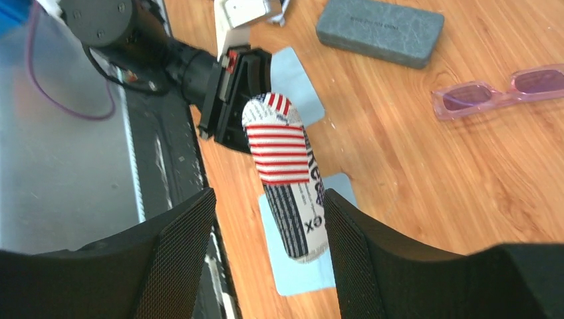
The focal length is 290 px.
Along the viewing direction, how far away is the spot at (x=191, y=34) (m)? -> 0.526 meters
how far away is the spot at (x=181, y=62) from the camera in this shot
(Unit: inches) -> 11.4 inches
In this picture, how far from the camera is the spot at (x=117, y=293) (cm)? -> 6.1 centimeters
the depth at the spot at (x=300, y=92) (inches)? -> 17.2 inches
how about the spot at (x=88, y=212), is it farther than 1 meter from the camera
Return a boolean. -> false
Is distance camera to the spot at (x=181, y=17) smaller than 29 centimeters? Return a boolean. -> false
